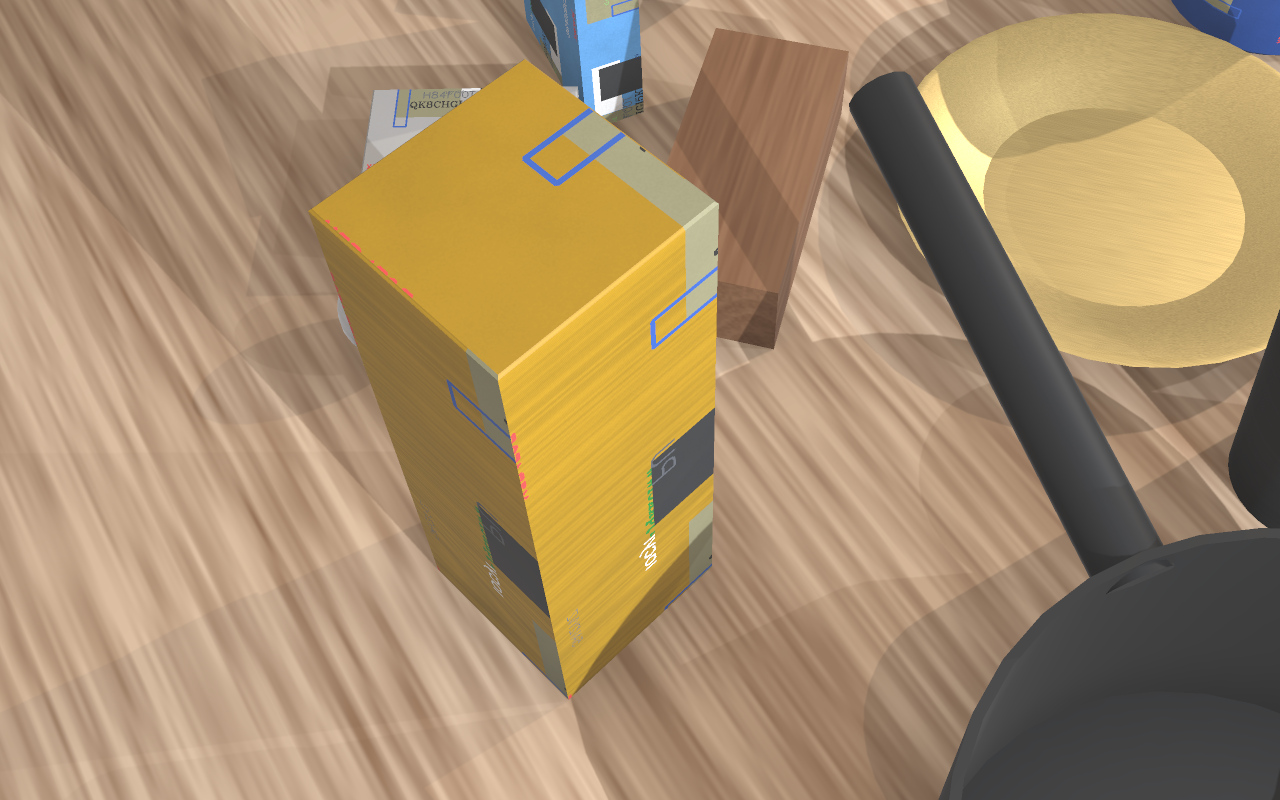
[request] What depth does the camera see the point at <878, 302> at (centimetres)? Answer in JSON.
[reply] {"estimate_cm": 57.7}
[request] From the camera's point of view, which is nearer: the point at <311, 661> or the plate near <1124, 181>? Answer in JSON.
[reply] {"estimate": "point at <311, 661>"}
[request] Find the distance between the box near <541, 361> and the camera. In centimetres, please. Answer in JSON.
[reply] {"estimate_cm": 32.7}
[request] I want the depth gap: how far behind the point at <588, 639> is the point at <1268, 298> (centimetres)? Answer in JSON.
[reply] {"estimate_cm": 8.7}
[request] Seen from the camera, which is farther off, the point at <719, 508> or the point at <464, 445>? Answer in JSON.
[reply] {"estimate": "point at <719, 508>"}
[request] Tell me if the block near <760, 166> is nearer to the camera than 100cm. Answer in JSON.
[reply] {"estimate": true}
